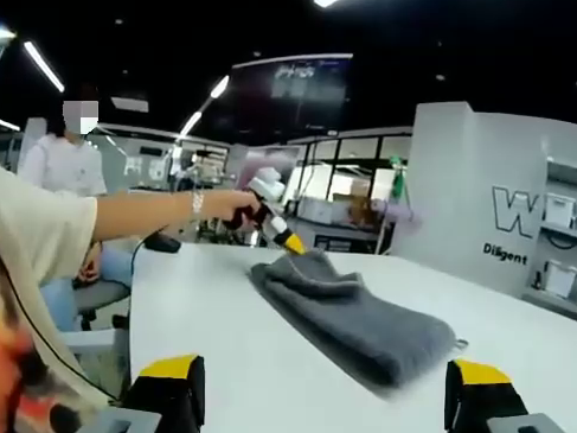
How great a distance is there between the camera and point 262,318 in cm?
32.8

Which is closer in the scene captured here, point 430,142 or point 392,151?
point 430,142

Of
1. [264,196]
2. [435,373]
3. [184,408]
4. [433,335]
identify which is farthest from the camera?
[264,196]

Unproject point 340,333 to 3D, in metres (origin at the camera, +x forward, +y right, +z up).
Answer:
(0.258, 0.058, -0.133)

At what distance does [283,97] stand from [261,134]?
0.563ft

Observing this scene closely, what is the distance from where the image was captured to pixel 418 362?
0.199 metres

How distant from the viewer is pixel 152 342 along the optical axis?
215 mm

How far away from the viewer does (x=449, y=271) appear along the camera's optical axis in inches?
89.86

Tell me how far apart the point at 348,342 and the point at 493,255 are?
261.9cm

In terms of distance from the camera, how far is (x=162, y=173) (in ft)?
18.433

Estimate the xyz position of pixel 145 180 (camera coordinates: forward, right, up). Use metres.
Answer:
(5.420, -3.538, 0.962)

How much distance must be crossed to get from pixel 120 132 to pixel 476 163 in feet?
23.230

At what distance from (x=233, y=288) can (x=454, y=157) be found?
285.0cm

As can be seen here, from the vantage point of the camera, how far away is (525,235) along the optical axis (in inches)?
64.59

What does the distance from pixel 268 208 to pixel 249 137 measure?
667 mm

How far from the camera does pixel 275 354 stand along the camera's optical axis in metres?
0.246

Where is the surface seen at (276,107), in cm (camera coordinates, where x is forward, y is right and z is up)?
(91.7, -5.5, 42.7)

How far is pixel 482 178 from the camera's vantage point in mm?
2097

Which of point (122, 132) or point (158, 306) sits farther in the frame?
point (122, 132)

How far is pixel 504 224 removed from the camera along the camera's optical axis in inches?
73.22

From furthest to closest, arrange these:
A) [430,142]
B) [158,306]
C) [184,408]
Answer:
[430,142] → [158,306] → [184,408]

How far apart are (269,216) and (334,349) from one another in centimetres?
23.6
